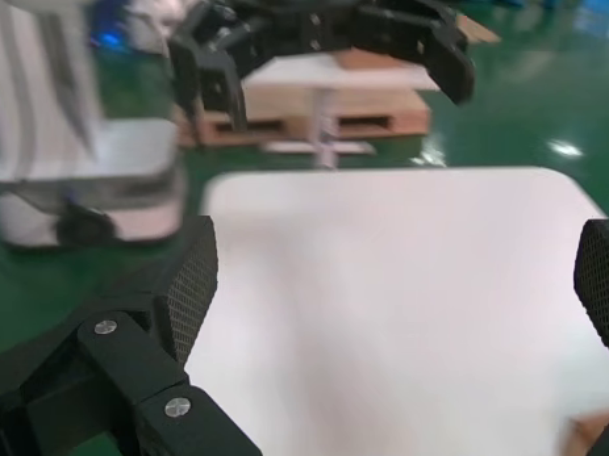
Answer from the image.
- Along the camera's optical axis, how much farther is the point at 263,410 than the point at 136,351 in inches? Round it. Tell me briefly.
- About 18in further away.
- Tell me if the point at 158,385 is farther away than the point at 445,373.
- Nope
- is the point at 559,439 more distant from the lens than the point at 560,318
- Nope
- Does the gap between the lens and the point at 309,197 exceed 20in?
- Yep
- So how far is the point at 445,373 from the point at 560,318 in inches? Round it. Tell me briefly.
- Best guess: 6in.
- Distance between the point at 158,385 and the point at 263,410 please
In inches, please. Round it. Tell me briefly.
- Roughly 19in in a straight line.
